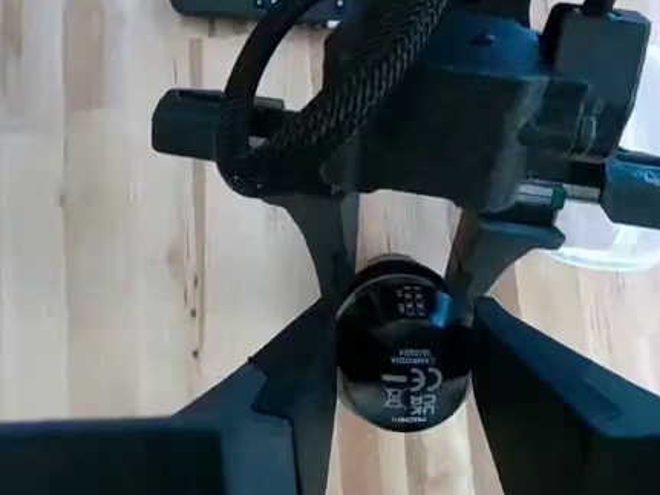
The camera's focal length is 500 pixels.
Query: Is it the surface at (493, 85) or the surface at (140, 173) that's closer to the camera?
Result: The surface at (493, 85).
Query: camera to the surface at (302, 209) distance pls
Round it.
Result: 0.17 m.
Query: Please tell me the depth of the surface at (656, 100) as seen from the camera. Round it.
Result: 0.33 m.
Query: How far off is the surface at (656, 100) from the surface at (74, 321)? Round it.
Result: 0.42 m.
